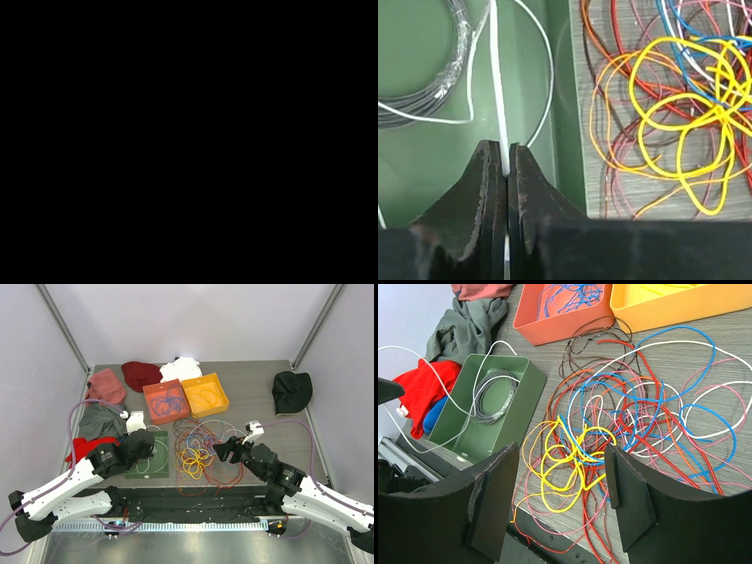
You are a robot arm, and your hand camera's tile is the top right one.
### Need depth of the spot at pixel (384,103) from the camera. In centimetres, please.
29.9cm.

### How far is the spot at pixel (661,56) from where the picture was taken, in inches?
13.4in.

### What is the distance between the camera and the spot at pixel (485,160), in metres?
0.122m.

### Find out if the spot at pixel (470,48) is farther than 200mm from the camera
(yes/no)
Yes.

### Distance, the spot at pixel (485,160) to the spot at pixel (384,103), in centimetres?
20.6cm.

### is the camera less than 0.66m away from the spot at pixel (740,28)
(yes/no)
Yes.

